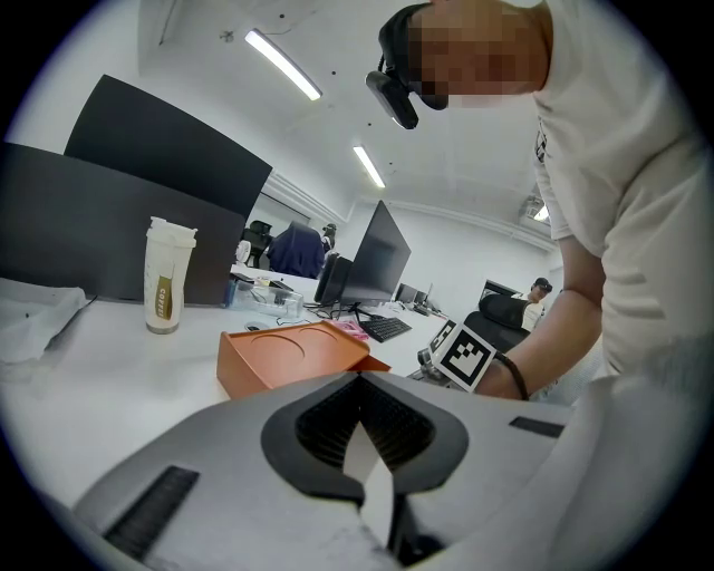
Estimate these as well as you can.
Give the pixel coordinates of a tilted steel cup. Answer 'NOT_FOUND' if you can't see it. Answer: NOT_FOUND
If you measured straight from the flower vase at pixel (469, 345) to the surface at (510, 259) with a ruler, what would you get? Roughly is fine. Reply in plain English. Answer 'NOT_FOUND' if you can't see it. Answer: NOT_FOUND
